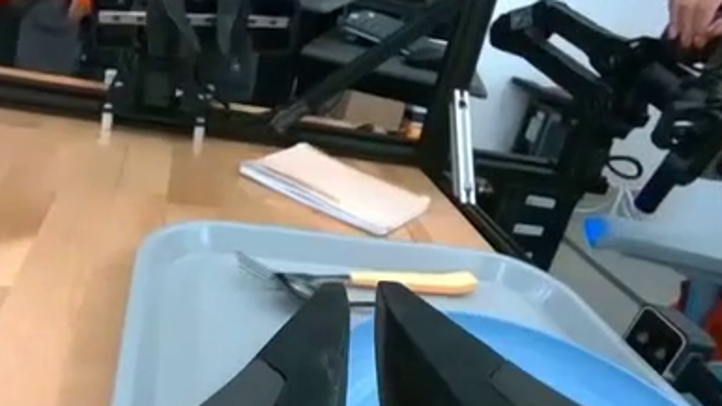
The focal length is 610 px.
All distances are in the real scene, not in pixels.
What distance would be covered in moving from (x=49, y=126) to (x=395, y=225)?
419 millimetres

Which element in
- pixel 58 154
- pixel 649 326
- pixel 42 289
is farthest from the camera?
pixel 58 154

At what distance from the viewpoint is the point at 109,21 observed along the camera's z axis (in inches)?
21.68

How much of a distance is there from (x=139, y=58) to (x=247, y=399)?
570 millimetres

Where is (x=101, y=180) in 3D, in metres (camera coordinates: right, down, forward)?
(-0.257, -0.022, 0.578)

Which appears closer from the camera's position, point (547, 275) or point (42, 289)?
point (42, 289)

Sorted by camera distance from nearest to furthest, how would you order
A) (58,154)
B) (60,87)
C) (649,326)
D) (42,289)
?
(42,289), (649,326), (58,154), (60,87)

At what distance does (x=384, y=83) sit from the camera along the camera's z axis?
45.68 inches

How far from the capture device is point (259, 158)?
0.75 m

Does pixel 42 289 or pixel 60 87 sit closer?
pixel 42 289

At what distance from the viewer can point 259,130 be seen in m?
0.80

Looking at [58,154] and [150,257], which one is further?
[58,154]

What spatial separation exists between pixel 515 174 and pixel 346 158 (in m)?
0.24

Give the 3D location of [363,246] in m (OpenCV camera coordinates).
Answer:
(0.001, 0.038, 0.532)

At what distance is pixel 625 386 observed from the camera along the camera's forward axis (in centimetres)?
41.6

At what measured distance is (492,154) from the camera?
0.90 meters

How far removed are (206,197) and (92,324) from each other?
9.26 inches

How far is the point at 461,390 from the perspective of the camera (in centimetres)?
6.8

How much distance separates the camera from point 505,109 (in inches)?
132.87

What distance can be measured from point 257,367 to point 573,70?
85.7 centimetres

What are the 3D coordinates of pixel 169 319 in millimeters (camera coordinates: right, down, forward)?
(-132, 80, 406)

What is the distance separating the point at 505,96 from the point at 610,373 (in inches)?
120.67

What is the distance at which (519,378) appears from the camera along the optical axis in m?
0.07
